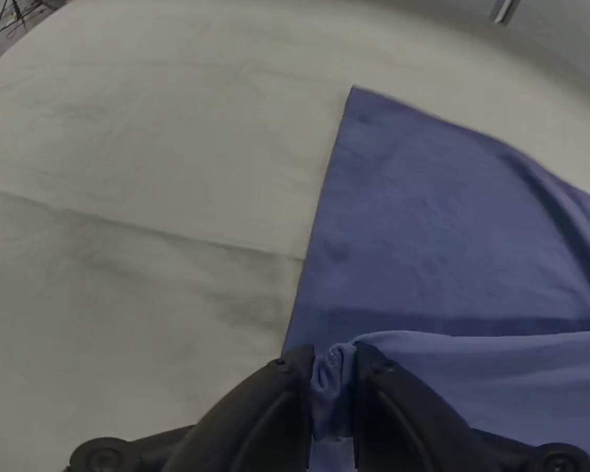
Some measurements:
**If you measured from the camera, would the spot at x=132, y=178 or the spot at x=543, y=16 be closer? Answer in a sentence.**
It looks like the spot at x=132, y=178 is nearer.

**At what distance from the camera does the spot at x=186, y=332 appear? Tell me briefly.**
16.6 cm, roughly.

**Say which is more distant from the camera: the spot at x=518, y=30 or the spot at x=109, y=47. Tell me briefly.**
The spot at x=518, y=30, by depth.

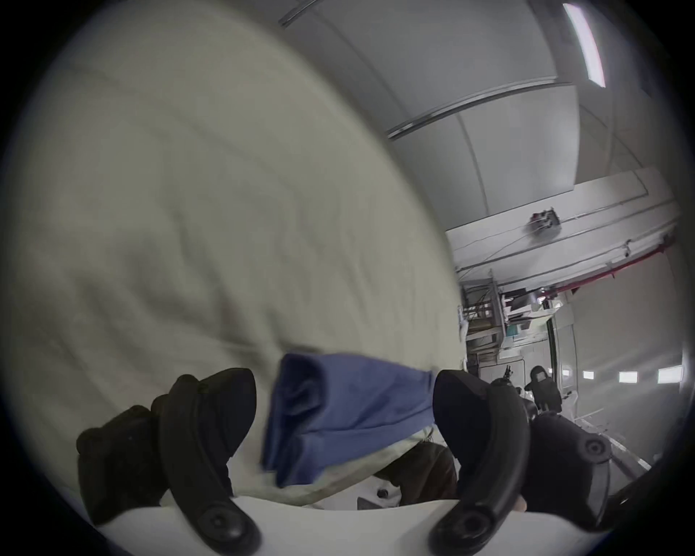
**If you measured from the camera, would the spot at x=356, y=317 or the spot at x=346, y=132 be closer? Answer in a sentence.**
It looks like the spot at x=356, y=317 is nearer.

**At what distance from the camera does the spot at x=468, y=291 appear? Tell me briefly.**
232.4 cm, roughly.

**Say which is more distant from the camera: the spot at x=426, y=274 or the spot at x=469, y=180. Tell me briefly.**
The spot at x=469, y=180, by depth.

